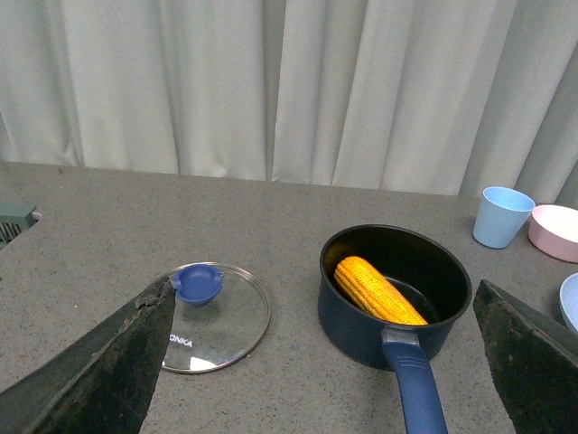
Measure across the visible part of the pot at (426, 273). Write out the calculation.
Actual size ≈ 13.5 cm
Edges: (318, 314), (445, 338)
Size in pixels = √((445 − 318)² + (338 − 314)²) = 129 px
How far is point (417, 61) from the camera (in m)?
0.612
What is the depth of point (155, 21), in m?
0.598
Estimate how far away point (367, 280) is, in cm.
42.2
